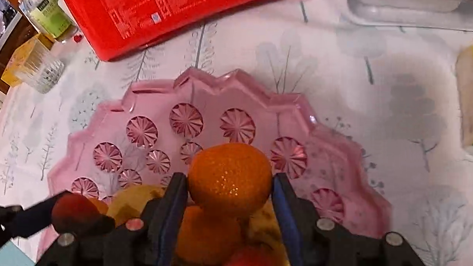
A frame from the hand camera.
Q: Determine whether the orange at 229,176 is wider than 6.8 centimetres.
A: Nope.
